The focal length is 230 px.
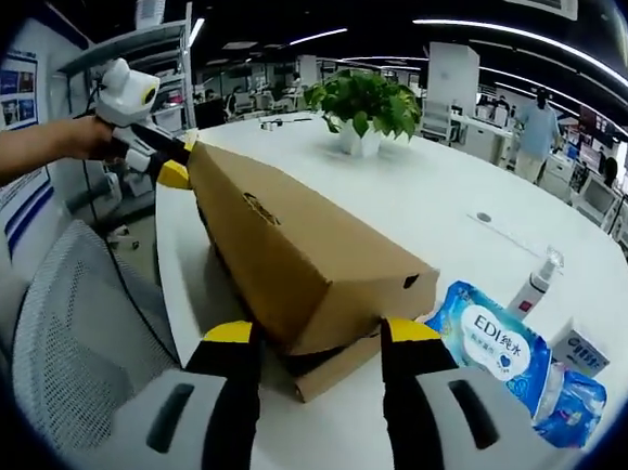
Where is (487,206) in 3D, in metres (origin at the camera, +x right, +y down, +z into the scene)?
(0.438, -0.066, 0.454)

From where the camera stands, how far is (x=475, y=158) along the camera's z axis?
786 millimetres

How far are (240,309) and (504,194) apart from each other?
2.449ft

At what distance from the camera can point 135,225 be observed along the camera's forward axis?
5.752ft

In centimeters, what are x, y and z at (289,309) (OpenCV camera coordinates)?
(-1.0, 3.0, 8.8)

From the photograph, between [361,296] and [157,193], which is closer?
[361,296]

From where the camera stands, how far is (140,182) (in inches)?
72.50

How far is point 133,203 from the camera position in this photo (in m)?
1.81

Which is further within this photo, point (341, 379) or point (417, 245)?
point (417, 245)

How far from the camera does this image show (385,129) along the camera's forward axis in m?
0.61

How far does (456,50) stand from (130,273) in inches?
244.55

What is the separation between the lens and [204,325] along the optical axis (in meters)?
0.24

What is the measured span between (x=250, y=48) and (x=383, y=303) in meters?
7.39

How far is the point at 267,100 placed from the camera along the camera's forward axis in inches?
208.22

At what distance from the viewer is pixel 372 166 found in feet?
2.09

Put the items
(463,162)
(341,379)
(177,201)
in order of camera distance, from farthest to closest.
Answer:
(463,162) → (177,201) → (341,379)

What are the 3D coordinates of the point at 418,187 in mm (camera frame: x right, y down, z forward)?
(263, -117, 527)

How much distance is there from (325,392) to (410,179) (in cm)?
55.1

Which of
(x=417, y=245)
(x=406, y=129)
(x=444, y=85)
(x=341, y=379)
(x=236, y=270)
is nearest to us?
(x=236, y=270)

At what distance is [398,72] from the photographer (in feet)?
16.24

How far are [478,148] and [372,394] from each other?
3198 millimetres

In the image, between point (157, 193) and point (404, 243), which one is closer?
point (404, 243)

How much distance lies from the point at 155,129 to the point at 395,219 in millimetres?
435
